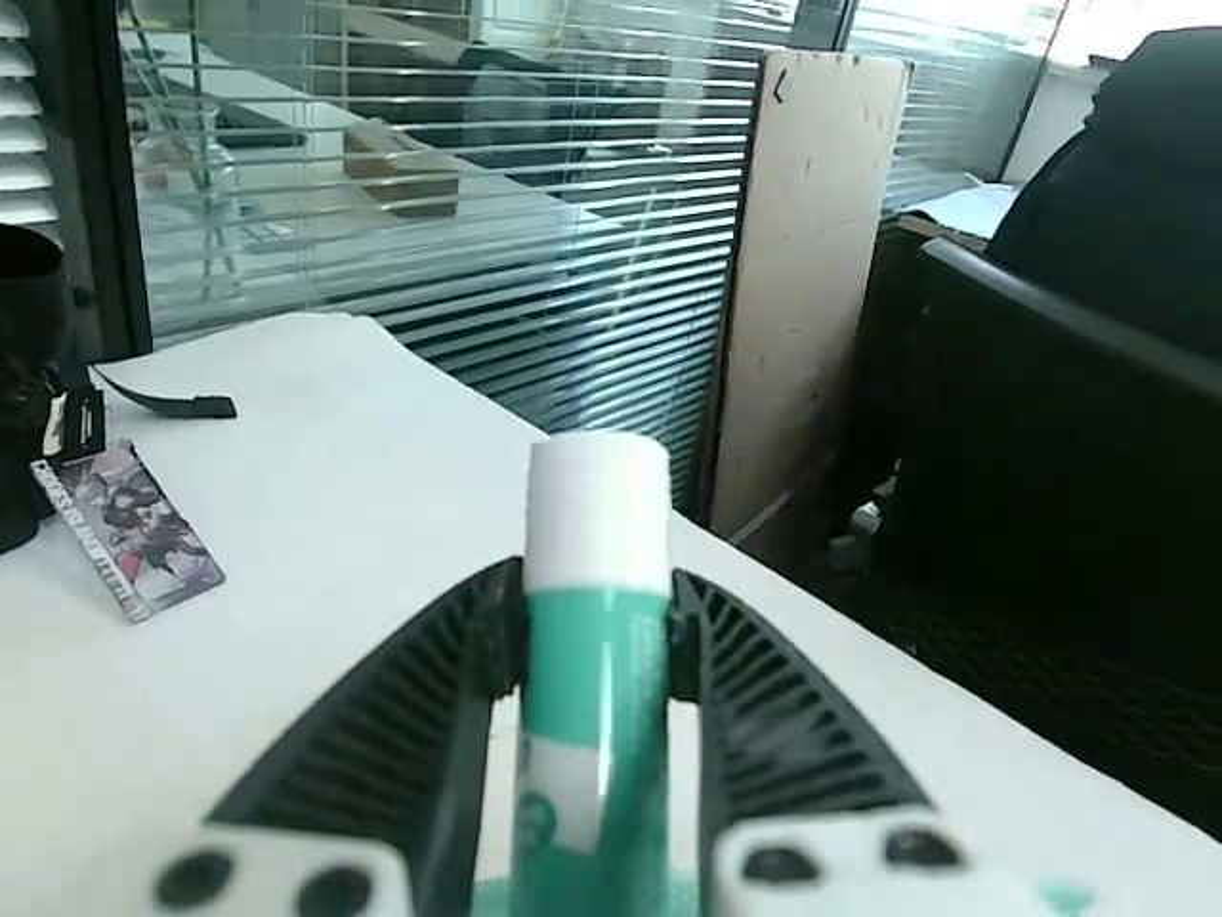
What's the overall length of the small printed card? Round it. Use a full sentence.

The object referred to as the small printed card is roughly 0.09 m long.

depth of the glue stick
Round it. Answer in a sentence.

The camera's distance to the glue stick comes out to 0.12 m.

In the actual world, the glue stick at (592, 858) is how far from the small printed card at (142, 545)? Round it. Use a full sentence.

The glue stick at (592, 858) and the small printed card at (142, 545) sit about 0.41 m from each other.

